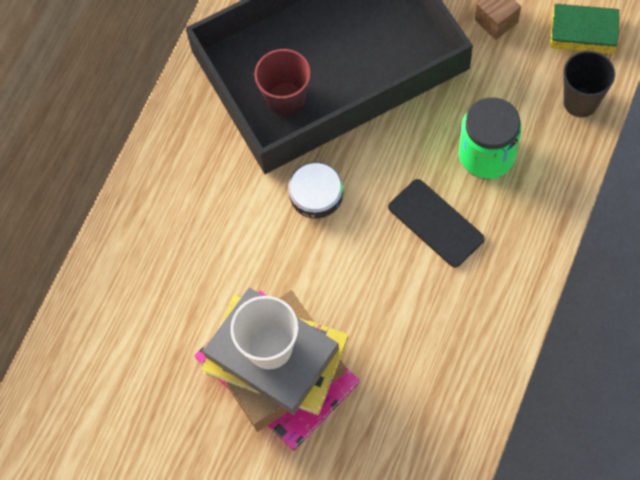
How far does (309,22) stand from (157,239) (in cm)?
45.1

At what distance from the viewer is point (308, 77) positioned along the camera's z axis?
2.007 m

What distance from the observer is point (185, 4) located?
2.776 metres

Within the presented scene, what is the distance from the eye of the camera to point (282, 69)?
2.066 m

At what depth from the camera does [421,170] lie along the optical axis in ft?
6.674

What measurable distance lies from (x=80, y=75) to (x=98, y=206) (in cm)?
43.8

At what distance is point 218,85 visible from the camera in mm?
2033

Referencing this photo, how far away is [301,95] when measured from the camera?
6.628 ft

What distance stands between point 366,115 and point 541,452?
86.7cm

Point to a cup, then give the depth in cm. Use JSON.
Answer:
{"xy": [587, 80], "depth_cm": 205.2}

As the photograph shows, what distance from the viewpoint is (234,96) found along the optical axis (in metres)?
2.096

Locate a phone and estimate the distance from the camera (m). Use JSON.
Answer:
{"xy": [436, 223], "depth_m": 1.990}

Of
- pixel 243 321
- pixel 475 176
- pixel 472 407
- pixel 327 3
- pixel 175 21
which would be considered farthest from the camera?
pixel 175 21

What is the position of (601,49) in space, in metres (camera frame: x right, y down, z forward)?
(0.456, -0.309, 2.086)

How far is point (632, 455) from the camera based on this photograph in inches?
99.49

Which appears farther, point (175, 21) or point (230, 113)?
point (175, 21)

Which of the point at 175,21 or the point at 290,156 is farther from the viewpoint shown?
the point at 175,21

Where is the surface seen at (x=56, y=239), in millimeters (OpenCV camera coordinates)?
(-522, -1, 2551)

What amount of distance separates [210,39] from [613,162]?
3.442ft
